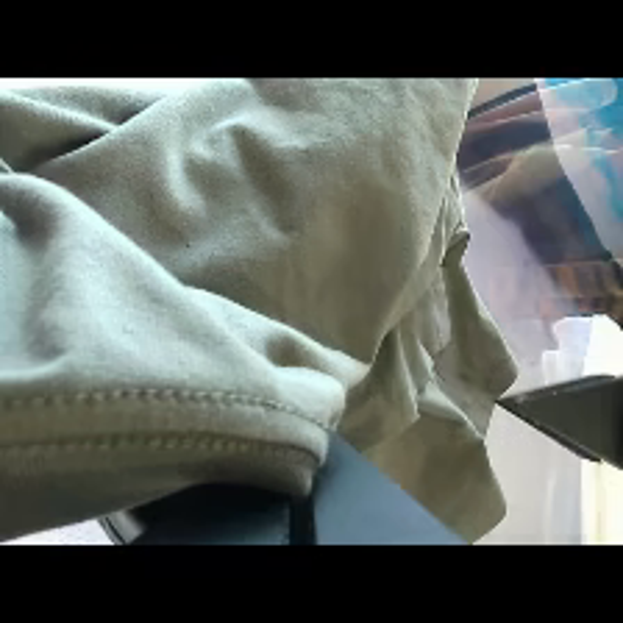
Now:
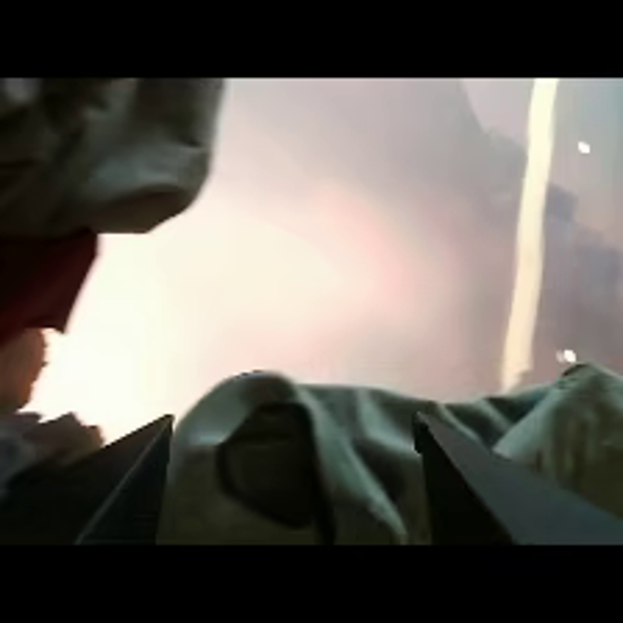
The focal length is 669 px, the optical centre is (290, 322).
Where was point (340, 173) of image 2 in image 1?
out of view
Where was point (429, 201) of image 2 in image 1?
out of view
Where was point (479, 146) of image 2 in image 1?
out of view
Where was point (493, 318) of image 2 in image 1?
out of view
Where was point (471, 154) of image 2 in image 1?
out of view
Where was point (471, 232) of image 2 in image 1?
out of view
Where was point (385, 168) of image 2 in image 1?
out of view
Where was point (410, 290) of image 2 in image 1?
out of view
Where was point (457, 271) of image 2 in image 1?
out of view
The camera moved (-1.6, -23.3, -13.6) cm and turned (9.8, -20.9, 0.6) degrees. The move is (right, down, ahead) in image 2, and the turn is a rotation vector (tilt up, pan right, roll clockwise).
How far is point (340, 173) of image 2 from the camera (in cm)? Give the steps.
Same point in image 1: out of view, so can't triangulate
Depth by eye ≈ 47.0 cm
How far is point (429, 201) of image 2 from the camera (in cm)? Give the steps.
Same point in image 1: out of view, so can't triangulate
Depth by eye ≈ 50.5 cm
